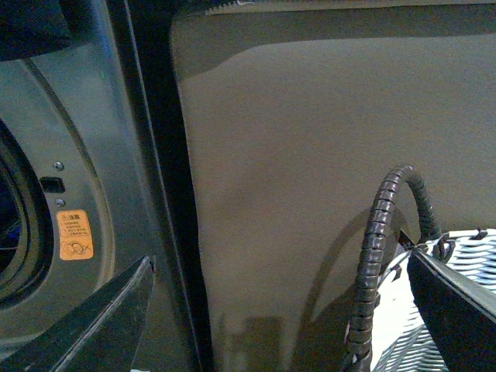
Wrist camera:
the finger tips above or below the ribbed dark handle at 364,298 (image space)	above
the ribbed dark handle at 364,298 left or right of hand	right
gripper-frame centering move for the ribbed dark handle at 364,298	right 0.05 meters / down 0.05 meters
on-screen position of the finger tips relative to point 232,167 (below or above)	below
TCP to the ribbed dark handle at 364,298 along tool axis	0.03 meters
